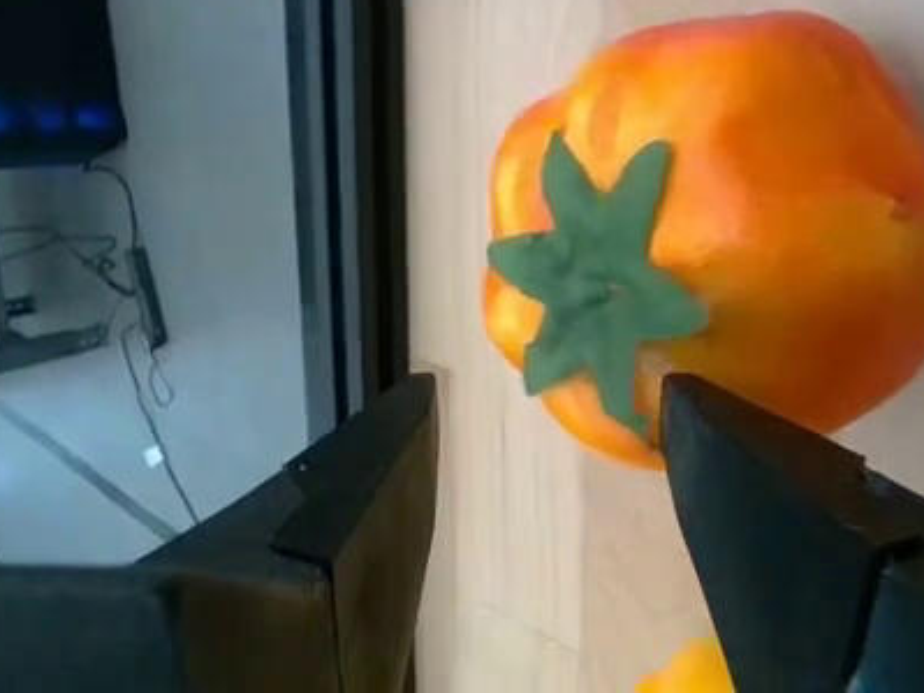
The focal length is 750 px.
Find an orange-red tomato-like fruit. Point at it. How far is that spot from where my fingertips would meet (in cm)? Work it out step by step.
Where the fingertips would meet: at (561, 414), depth ≈ 11.0 cm
Orange-red tomato-like fruit: at (814, 237), depth ≈ 10.6 cm
Forward = object depth − fingertip depth = 10.6 − 11.0 = -0.4 cm
Right of the fingertips ≈ 3.5 cm
Down from the fingertips ≈ -2.6 cm
Total distance = √(forward² + right² + down²) = √((-0.4)² + 3.5² + (-2.6)²) = 4.4 cm
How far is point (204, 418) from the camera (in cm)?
206.4
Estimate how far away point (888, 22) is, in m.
0.136
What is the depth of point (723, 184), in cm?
10.8
